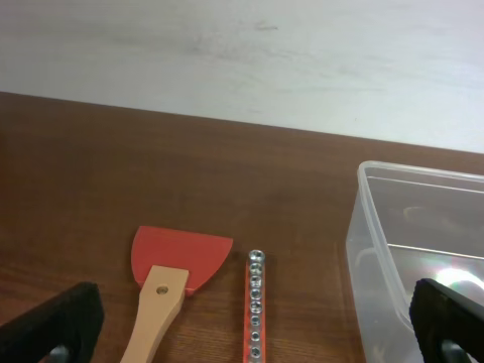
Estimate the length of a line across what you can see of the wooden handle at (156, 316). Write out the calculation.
Actual span ≈ 2.7 cm
Edges: (137, 311), (171, 321)
Span in pixels = √((171 - 137)² + (321 - 311)²) = 35 px
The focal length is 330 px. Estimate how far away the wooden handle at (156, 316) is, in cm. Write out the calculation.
Depth = focal length × actual span / span in pixels = 330 × 2.7 / 35 = 25.5 cm
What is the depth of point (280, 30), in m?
0.536
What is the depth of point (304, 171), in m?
0.495
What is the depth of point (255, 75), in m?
0.578
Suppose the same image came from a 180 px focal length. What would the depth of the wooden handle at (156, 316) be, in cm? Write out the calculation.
Depth = focal length × actual span / span in pixels = 180 × 2.7 / 35 = 13.9 cm
